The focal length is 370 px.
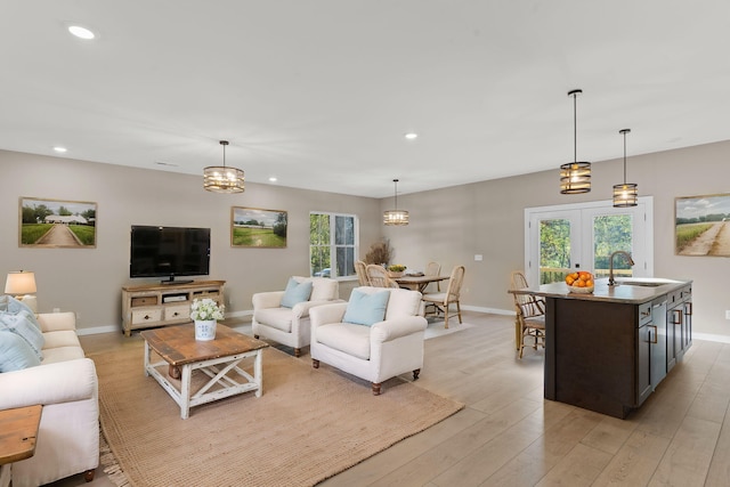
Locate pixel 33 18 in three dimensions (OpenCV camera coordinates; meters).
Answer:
(-1.95, -1.32, 2.18)

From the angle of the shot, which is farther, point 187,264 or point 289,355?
point 187,264

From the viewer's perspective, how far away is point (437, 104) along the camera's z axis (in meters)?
3.50

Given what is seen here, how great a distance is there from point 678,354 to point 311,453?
149 inches

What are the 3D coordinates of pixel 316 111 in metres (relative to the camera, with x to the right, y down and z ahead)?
(-0.48, -1.31, 3.66)

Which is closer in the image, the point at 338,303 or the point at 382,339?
the point at 382,339

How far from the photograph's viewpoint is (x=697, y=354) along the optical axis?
4.35 metres

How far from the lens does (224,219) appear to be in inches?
269

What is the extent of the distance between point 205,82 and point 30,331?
235cm

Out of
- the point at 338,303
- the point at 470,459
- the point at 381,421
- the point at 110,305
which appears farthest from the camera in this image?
the point at 110,305

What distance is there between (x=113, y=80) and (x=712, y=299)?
7.12 metres

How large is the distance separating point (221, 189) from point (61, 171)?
9.78ft

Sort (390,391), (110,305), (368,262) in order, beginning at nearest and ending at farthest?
(390,391) → (110,305) → (368,262)

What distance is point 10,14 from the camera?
7.01 feet

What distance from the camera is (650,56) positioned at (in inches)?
103

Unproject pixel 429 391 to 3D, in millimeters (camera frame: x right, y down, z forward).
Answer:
(570, 1311, 3275)

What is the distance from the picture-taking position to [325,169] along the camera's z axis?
20.4ft

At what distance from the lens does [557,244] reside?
6301mm

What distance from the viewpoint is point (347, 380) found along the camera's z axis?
3.57 metres

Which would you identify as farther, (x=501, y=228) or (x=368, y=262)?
(x=368, y=262)

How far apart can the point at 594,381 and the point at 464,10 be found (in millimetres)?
2811

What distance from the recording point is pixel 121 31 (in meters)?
2.32

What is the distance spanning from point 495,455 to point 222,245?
5.81 m
